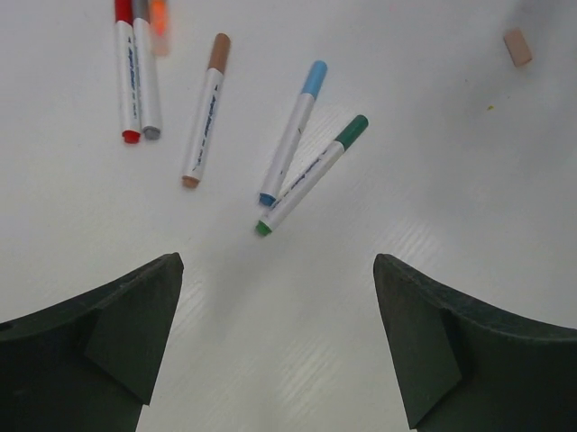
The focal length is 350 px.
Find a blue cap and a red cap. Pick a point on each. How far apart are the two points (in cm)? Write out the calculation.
Blue cap: pixel (317, 74), depth ≈ 27.9 cm
Red cap: pixel (127, 13), depth ≈ 26.5 cm
Difference in the image plane ≈ 15.1 cm
Depth difference = 27.9 − 26.5 = 1.4 cm
Straight-line distance = √(difference in the image plane² + depth difference²) = √(15.1² + 1.4²) = 15.2 cm
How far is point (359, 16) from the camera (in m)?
0.293
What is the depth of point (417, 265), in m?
0.279
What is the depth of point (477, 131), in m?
0.294
